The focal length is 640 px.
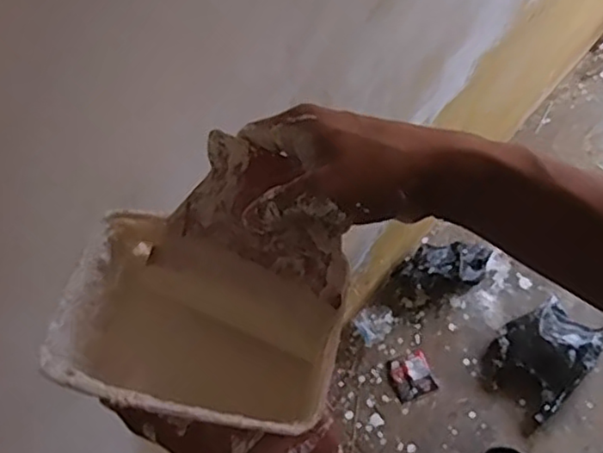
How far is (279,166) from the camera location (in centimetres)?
39.2

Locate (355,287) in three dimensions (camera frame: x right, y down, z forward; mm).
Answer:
(120, 135, 1419)

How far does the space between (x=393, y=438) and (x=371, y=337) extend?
0.22 meters

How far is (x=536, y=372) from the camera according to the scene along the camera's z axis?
1329 mm

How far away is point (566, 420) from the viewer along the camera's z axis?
51.23 inches

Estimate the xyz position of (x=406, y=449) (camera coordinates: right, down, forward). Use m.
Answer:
(0.216, 0.457, 1.316)

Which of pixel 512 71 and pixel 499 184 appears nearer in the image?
pixel 499 184

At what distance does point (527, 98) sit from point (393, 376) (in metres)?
0.78

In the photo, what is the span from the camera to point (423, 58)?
0.87 metres

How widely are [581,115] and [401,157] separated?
1.44 metres

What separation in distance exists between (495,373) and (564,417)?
0.15 m

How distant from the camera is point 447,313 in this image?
1435 millimetres

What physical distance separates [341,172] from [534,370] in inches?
44.41

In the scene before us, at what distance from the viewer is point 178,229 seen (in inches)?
15.92

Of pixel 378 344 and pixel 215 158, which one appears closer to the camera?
pixel 215 158

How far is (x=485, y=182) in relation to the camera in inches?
13.69

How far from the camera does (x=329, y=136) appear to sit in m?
0.36

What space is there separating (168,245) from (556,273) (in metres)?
0.24

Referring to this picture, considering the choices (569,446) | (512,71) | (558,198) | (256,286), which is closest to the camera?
(558,198)

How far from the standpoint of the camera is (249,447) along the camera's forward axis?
1.214 feet

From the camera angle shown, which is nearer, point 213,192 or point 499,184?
point 499,184

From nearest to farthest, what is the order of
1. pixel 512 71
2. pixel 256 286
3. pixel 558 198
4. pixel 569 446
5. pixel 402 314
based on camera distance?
pixel 558 198 < pixel 256 286 < pixel 569 446 < pixel 402 314 < pixel 512 71

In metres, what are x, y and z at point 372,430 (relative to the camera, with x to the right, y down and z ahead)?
(0.148, 0.428, 1.346)
